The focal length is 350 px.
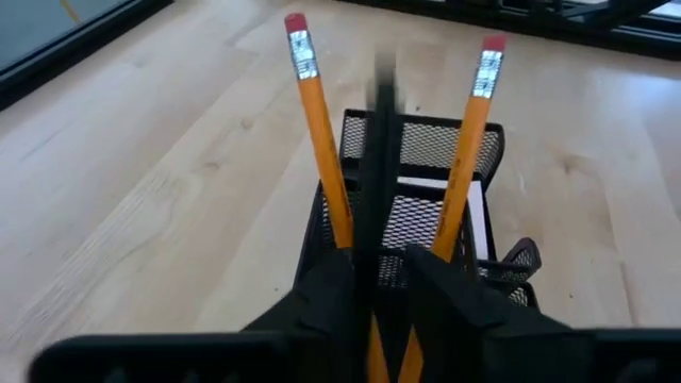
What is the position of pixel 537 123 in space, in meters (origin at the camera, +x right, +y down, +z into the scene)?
(0.177, -0.065, 0.311)

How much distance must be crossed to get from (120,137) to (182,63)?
0.115 meters

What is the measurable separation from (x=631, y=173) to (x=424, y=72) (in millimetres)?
202

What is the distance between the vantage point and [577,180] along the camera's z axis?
269 millimetres

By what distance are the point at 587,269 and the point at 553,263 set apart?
0.021 meters

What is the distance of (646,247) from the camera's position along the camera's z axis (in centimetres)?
23.2

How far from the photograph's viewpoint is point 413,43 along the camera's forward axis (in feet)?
1.296

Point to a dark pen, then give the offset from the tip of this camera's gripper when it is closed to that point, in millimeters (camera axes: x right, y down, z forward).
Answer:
(378, 181), offset (1, -24, 2)

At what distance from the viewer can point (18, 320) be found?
7.42 inches

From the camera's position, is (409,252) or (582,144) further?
(582,144)

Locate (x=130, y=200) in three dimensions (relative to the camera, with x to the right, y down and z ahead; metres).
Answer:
(-0.151, 0.004, 0.242)

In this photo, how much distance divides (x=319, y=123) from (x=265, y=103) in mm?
226

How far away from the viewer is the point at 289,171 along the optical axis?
265 mm

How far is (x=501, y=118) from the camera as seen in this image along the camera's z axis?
12.37 inches

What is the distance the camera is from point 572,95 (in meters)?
0.341

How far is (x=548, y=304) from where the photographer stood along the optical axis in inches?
8.04

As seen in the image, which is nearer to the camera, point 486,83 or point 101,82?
point 486,83

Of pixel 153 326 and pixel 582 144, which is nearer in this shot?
pixel 153 326
